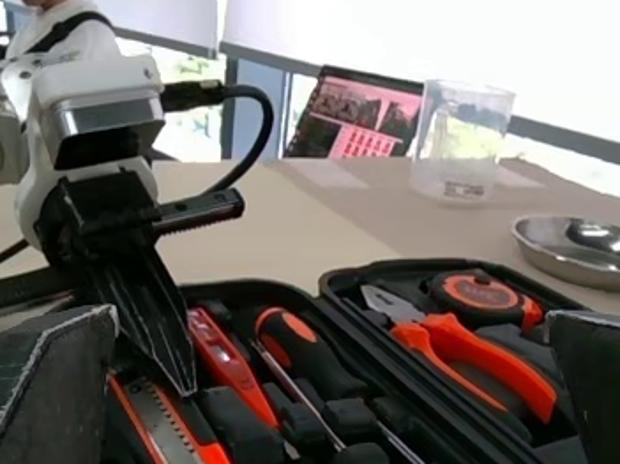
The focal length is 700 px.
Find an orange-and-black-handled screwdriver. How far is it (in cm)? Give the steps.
Pixel: (481, 302)
Opposite edges: (435, 278), (530, 329)
Size in pixels = √((530 − 435)² + (329 − 278)²) = 108 px
Real size ≈ 6.4 cm
Distance from the camera = focal length × real size / size in pixels = 700 × 6.4 / 108 = 41.5 cm
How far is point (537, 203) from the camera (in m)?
0.746
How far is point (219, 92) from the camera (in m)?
0.299
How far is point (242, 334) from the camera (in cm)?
35.5
